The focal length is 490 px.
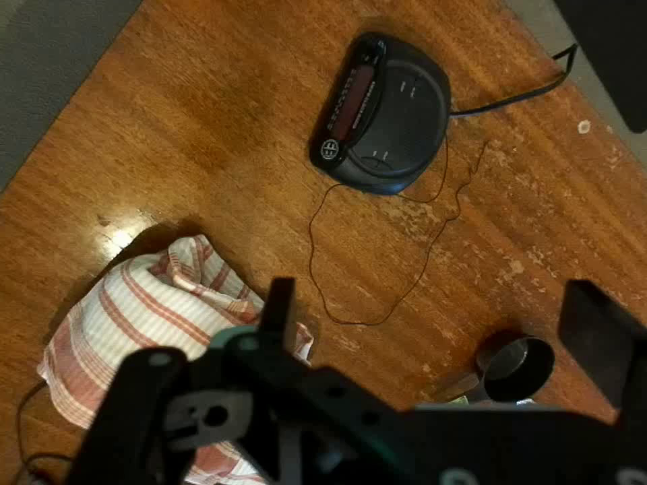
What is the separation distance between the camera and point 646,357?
0.113m

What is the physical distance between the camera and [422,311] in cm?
55.2

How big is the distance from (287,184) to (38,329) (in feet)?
0.874

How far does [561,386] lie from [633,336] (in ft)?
1.949

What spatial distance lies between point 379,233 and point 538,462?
1.430 ft

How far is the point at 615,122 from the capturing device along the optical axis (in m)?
1.384

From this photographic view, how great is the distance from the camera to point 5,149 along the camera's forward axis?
1090 mm

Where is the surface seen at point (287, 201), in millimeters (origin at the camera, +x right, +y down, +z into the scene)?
(-35, -40, 483)

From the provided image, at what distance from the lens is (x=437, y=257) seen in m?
0.539

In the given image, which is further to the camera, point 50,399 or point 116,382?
point 50,399

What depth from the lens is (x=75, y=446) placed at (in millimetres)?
499

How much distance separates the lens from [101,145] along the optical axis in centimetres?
43.3

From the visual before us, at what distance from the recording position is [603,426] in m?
0.088

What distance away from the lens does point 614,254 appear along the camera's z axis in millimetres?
595

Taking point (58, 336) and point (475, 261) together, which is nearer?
point (58, 336)

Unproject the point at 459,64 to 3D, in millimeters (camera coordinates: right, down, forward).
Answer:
(135, -177, 489)

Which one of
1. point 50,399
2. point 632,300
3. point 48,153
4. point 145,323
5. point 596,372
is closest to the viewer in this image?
point 596,372

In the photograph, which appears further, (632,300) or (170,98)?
(632,300)

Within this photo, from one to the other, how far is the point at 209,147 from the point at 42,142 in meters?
0.137

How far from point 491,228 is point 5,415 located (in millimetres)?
525

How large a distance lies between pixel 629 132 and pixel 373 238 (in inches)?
49.64

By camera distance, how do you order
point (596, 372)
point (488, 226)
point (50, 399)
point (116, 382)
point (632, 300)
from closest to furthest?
point (116, 382)
point (596, 372)
point (50, 399)
point (488, 226)
point (632, 300)

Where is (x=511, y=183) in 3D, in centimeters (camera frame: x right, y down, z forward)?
(20.5, -6.4, 53.6)
